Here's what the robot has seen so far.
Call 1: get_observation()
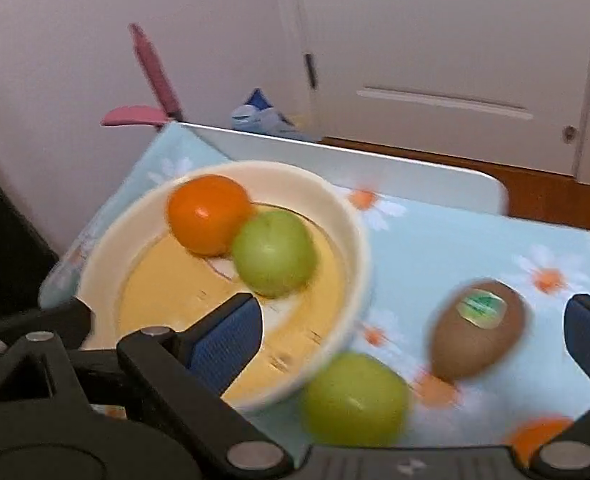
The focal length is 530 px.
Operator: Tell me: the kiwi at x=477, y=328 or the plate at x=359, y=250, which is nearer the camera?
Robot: kiwi
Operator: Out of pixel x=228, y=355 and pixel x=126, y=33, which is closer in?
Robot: pixel x=228, y=355
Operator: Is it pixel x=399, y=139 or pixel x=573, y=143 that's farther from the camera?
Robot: pixel x=399, y=139
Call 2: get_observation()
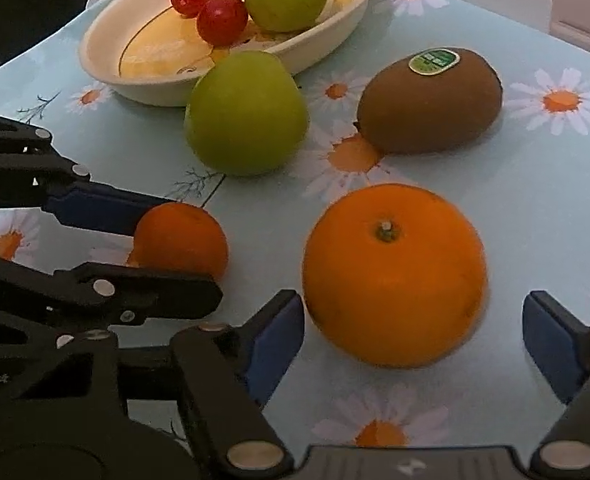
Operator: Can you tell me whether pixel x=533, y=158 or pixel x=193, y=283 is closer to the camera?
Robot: pixel x=193, y=283
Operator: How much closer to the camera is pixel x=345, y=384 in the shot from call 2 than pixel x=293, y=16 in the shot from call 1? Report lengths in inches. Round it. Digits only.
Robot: 46
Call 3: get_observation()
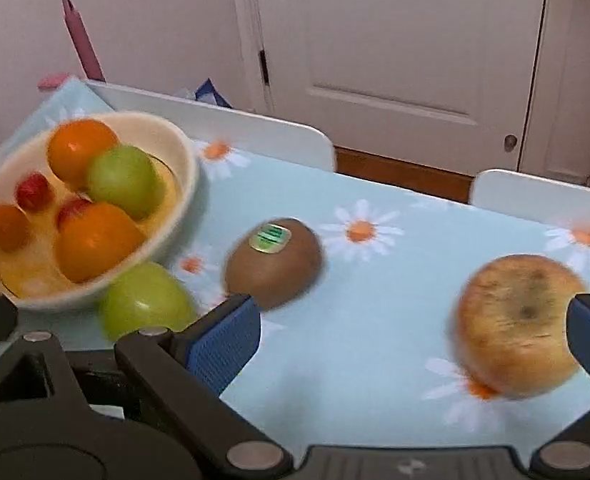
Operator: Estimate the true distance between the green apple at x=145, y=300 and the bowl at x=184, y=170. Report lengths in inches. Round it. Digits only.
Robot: 5
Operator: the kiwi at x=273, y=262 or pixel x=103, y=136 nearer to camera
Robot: kiwi at x=273, y=262
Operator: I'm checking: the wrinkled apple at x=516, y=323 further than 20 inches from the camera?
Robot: No
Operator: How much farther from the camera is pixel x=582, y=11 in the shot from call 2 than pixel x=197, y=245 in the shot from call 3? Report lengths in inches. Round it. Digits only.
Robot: 28
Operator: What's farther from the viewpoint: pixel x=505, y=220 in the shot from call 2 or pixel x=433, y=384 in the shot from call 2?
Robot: pixel x=505, y=220 in the shot from call 2
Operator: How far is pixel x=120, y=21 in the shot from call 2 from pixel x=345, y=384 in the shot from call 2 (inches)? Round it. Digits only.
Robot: 12
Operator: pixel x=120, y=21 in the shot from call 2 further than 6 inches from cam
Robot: Yes
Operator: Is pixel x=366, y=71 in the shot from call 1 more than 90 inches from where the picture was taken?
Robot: No
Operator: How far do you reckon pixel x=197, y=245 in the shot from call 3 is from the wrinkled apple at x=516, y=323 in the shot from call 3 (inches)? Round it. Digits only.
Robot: 9
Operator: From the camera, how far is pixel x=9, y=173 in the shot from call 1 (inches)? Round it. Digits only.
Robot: 30
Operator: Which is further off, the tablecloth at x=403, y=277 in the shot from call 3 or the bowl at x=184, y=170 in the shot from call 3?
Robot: bowl
